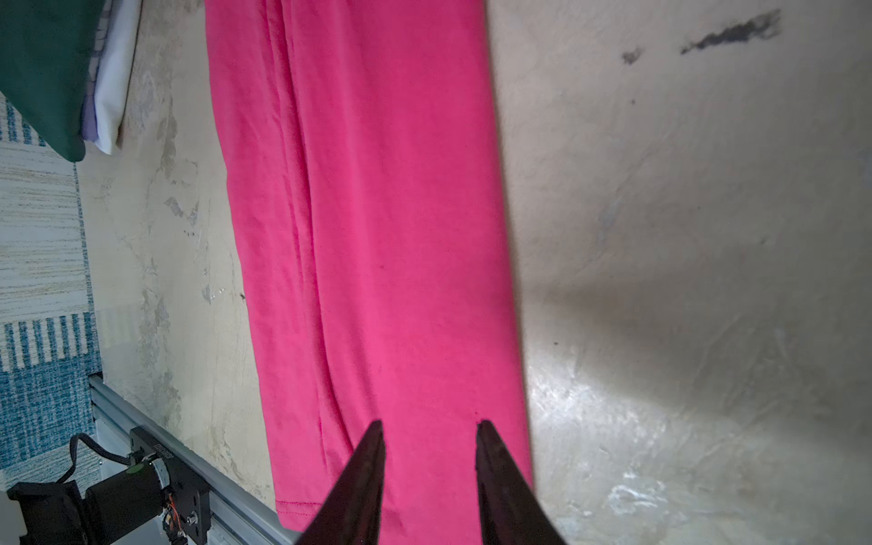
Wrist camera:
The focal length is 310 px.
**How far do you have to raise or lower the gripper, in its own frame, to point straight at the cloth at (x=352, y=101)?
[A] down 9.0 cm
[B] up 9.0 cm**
B

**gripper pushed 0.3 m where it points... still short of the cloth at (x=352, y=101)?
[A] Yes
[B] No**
B

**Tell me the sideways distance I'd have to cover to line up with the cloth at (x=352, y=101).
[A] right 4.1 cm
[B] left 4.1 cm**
B

